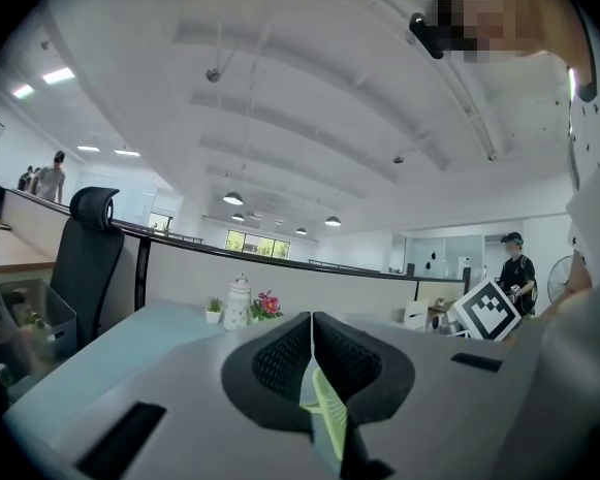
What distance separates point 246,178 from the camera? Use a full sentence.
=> Point 246,178 is at a depth of 15.9 feet.
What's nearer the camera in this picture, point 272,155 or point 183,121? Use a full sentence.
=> From the camera's viewpoint, the closer of point 272,155 and point 183,121 is point 183,121.
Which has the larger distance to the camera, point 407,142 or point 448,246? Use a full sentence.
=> Of point 407,142 and point 448,246, the one sitting further away is point 448,246.
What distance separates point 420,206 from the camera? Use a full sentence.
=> Point 420,206 lies at roughly 11.4 feet from the camera.
